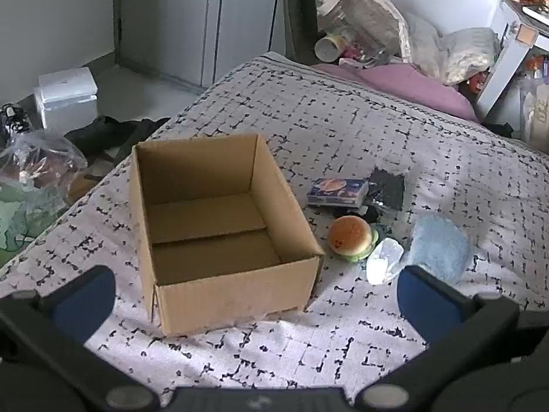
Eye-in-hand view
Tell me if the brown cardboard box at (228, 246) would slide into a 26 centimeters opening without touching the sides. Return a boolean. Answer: true
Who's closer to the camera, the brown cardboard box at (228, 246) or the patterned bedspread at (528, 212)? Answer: The brown cardboard box, I think.
